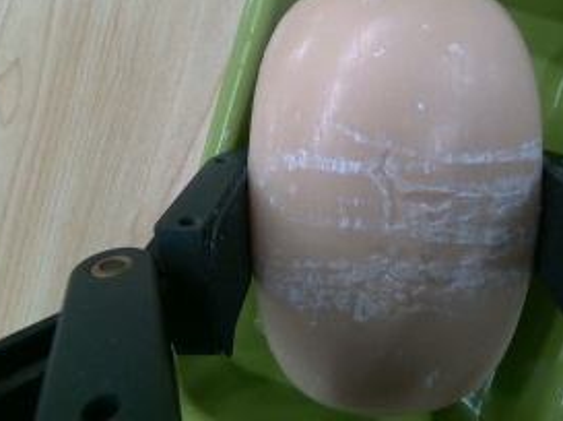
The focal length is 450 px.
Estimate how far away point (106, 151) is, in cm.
14.1
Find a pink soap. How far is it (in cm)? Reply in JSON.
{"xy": [394, 182], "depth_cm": 7.0}
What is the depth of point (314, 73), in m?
0.072
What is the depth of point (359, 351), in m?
0.076
